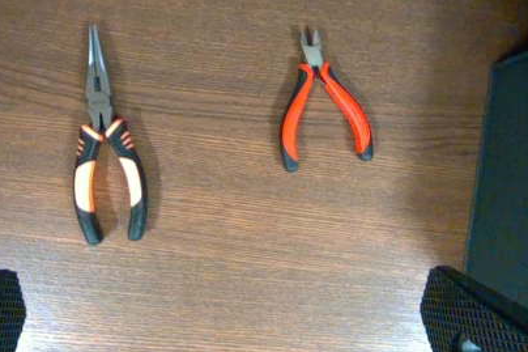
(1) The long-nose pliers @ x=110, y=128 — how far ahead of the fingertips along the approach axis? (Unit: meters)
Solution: About 0.217 m.
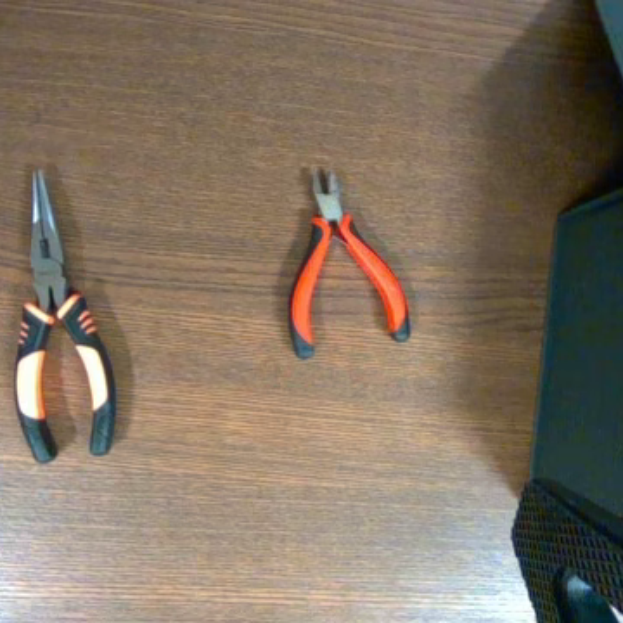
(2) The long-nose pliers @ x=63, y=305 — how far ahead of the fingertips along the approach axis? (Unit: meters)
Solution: About 0.214 m.
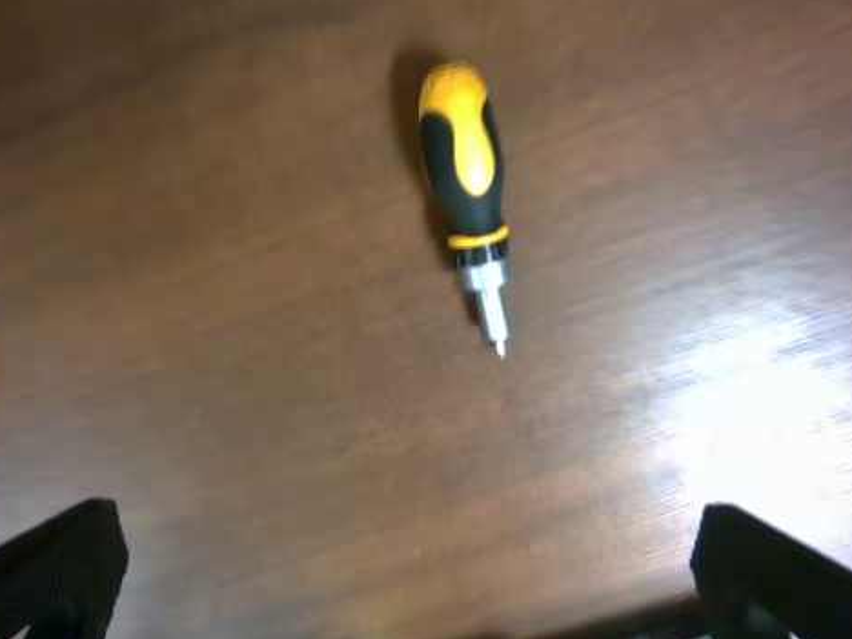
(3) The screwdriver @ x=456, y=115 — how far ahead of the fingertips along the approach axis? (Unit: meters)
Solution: About 0.150 m.
